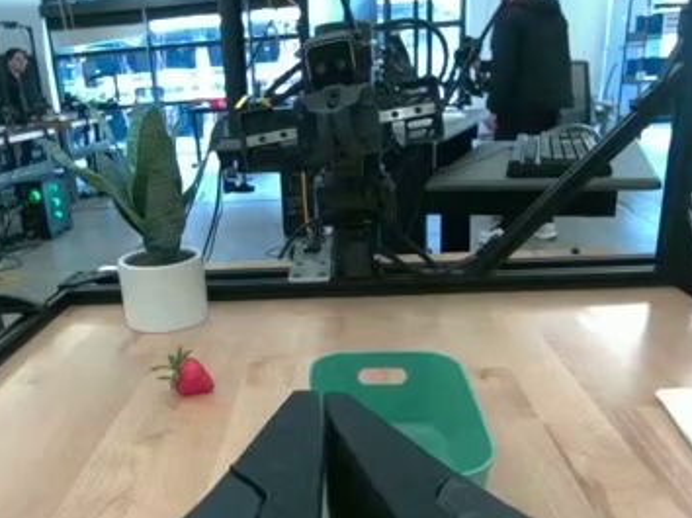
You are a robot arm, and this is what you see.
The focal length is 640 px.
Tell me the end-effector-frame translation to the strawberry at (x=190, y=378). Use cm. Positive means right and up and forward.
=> -7.7, -18.0, 39.3
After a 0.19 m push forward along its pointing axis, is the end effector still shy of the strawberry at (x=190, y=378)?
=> yes
